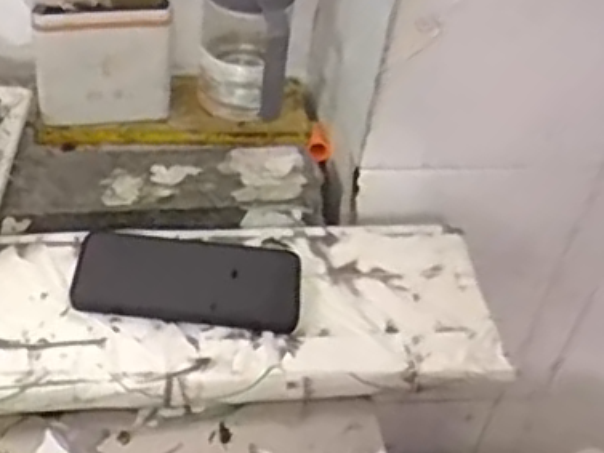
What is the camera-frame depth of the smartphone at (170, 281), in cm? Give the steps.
Opposite edges: (74, 270), (300, 295)
Physical size across the line of sight ≈ 16.8 cm
Apparent size = √((300 − 74)² + (295 − 270)²) = 227 px
Focal length ≈ 910 px
Depth = focal length × physical size / apparent size = 910 × 16.8 / 227 = 67.3 cm
